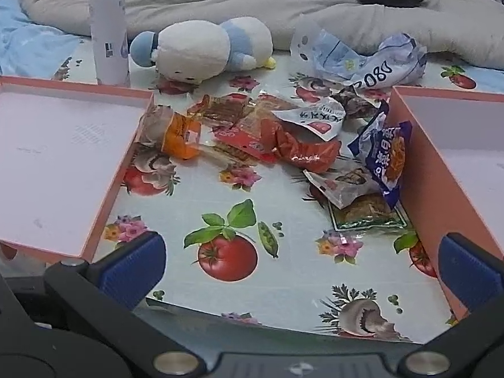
What's the as-the-crow-flies distance from the salmon-pink box at pixel x=495, y=171 to the plush toy at pixel x=188, y=51?
Answer:
approximately 0.570 metres
Let's figure out how wide the plush toy at pixel x=188, y=51 is.
Answer:
approximately 0.107 metres
Tell me the distance from the camera to the plush toy at pixel x=188, y=51.
Answer:
approximately 0.691 metres
How far is the salmon-pink box at pixel x=495, y=171 from me, looking through this camera?
Answer:
approximately 0.696 metres
